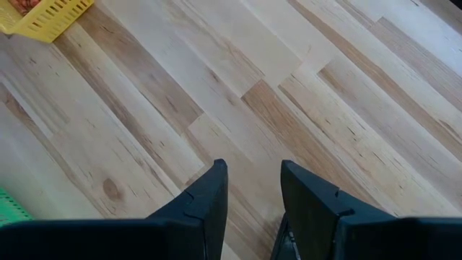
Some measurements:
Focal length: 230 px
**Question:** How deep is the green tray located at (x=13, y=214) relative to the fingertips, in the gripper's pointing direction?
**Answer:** about 12.7 centimetres

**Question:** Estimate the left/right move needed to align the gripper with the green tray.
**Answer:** 27.6 centimetres to the left

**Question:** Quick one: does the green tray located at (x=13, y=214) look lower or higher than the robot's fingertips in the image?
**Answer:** lower

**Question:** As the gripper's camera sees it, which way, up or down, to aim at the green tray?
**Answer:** down

